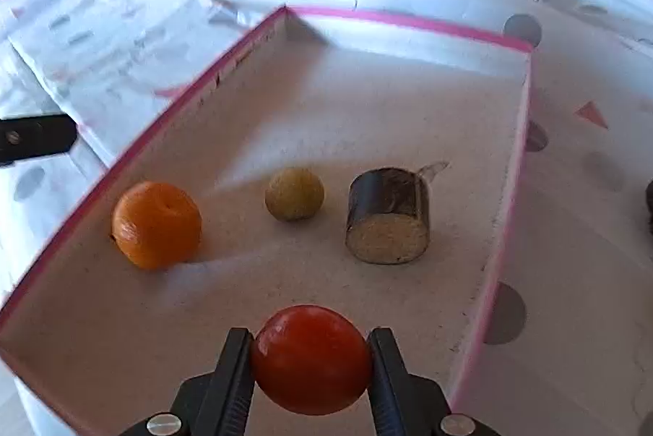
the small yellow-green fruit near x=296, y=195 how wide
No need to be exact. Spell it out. three centimetres
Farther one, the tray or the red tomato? the tray
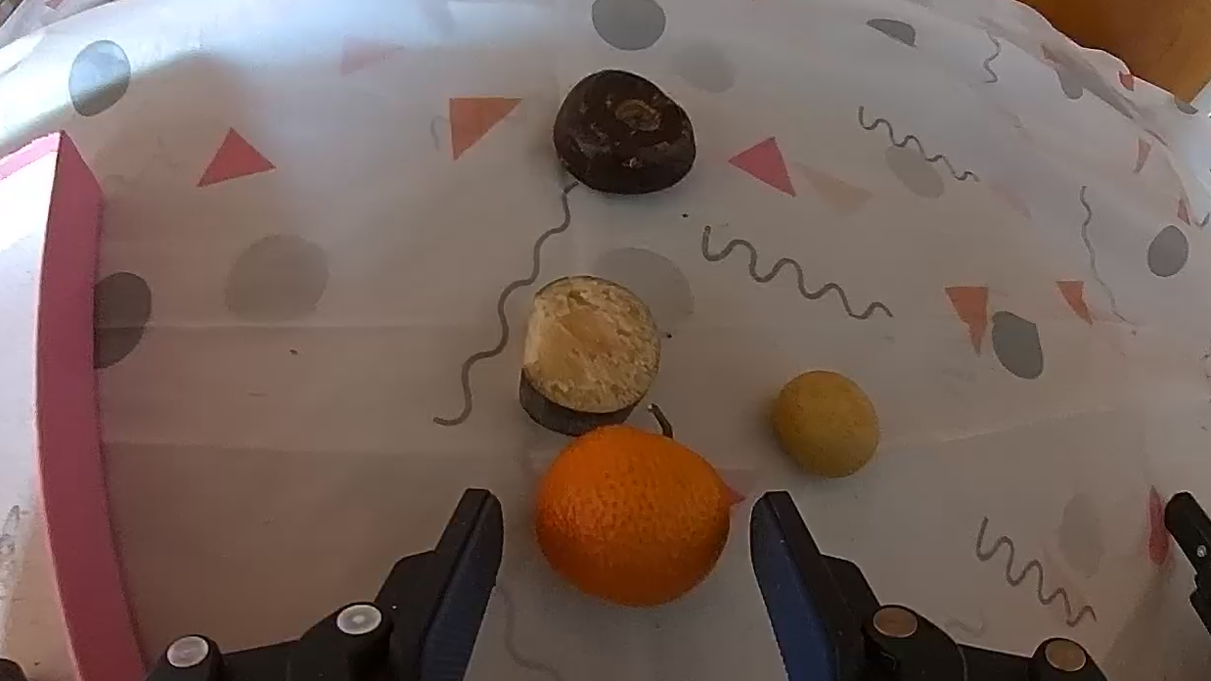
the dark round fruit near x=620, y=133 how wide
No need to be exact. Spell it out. four centimetres
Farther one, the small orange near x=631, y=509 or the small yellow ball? the small yellow ball
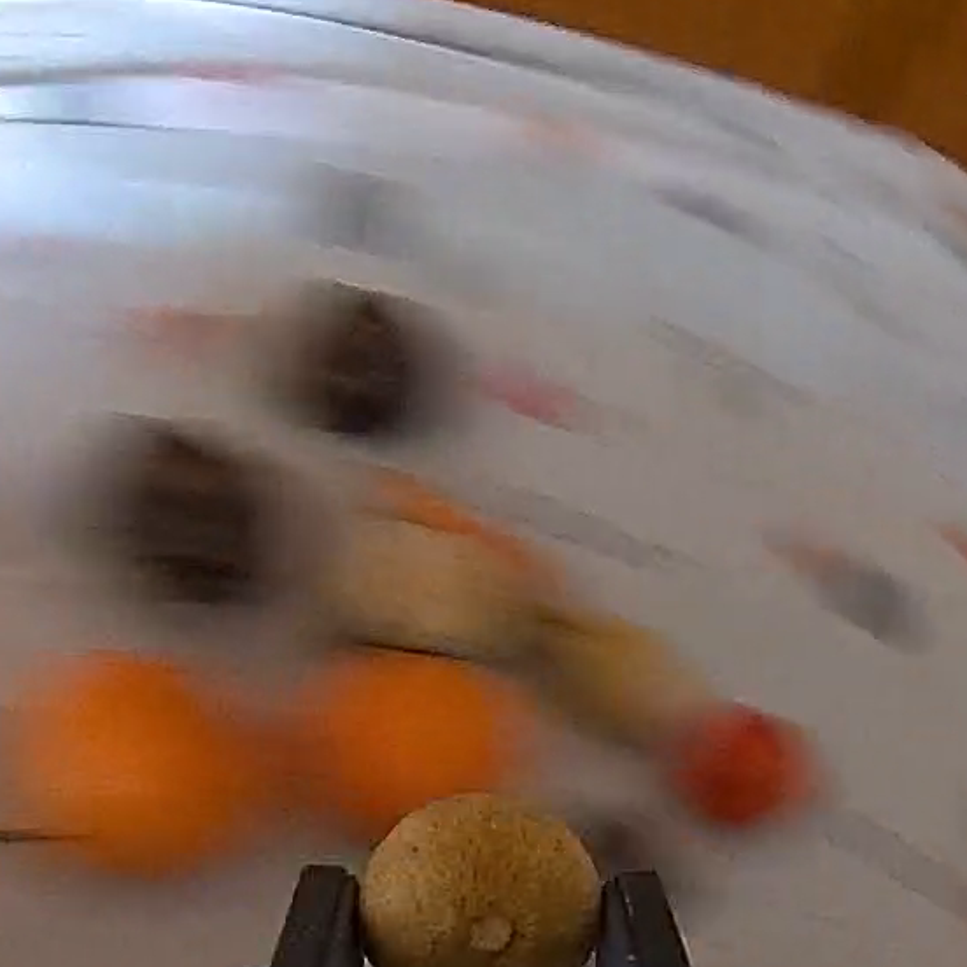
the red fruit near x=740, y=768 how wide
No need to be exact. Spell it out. three centimetres
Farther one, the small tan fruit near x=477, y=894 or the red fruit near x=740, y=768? the red fruit
